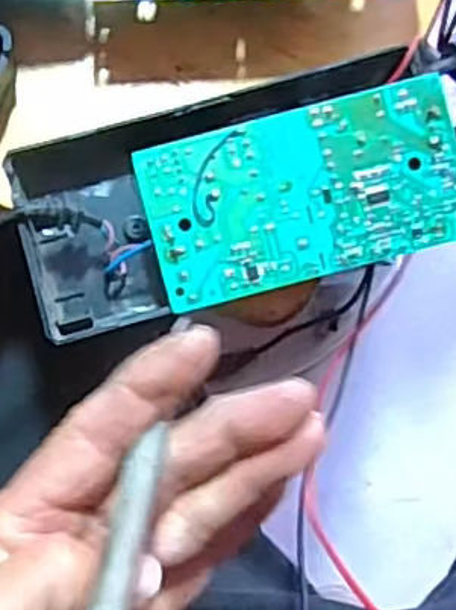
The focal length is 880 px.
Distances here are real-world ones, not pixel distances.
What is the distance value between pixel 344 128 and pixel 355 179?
0.021 metres

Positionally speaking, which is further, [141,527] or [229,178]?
[229,178]

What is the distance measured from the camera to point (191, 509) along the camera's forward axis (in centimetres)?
28.5

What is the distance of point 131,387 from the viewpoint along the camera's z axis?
0.876ft

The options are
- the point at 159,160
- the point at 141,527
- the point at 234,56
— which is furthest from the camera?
the point at 234,56

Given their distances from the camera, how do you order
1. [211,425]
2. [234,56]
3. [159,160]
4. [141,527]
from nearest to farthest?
[141,527], [211,425], [159,160], [234,56]

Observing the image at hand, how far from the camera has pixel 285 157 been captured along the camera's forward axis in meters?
0.357

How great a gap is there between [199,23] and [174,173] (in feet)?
0.309

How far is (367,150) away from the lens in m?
0.358

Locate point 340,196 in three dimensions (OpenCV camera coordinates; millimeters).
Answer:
(44, -43, 358)

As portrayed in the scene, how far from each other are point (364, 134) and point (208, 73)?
8.3 centimetres

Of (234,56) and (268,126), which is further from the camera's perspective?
(234,56)

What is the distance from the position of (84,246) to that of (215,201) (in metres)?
0.066

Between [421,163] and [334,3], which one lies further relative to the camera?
[334,3]

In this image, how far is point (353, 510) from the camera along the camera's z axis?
2.891ft

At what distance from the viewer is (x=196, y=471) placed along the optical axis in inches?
11.07

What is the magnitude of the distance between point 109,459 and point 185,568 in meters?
0.056

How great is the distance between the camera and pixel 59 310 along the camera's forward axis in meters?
0.377

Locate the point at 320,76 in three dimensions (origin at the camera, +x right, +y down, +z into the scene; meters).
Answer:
(0.040, -0.101, 0.395)

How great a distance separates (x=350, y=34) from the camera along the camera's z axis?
41.0cm

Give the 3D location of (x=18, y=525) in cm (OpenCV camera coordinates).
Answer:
(-6.3, 6.6, 26.3)

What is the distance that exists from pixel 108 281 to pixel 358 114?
0.410ft

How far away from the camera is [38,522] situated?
263 millimetres
